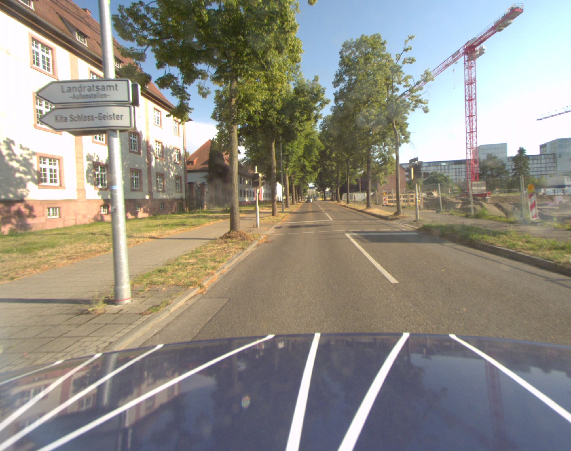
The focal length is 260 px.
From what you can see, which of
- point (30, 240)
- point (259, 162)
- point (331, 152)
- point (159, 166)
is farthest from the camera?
point (331, 152)

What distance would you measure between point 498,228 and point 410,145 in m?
8.90

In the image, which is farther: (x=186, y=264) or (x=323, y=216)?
(x=323, y=216)

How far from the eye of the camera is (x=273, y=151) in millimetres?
20685

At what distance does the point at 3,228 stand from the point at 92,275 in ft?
40.1

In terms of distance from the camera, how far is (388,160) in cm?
2351

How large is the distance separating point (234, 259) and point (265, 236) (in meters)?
4.52

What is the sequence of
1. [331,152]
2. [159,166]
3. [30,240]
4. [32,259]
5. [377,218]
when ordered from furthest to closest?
[331,152] → [159,166] → [377,218] → [30,240] → [32,259]

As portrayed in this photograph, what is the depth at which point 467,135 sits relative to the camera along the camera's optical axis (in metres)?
66.2

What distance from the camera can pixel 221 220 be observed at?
19.3m

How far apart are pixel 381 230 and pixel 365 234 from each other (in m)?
1.52

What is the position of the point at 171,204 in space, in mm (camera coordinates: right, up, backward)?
(-11966, 2431, -30126)

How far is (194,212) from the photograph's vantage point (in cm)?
2805

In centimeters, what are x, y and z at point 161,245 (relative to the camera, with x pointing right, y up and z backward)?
(-440, -67, -1037)

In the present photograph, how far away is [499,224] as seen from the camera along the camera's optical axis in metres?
10.3

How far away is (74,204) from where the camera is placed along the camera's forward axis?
1850 centimetres

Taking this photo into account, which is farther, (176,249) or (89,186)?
(89,186)

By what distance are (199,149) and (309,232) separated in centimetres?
4778

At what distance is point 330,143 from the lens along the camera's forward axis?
35376 millimetres

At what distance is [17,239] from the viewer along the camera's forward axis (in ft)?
40.7

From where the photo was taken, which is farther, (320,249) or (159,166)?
(159,166)

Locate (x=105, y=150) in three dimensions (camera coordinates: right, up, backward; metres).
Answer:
(-13.07, 5.62, -20.85)

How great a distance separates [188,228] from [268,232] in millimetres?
4343
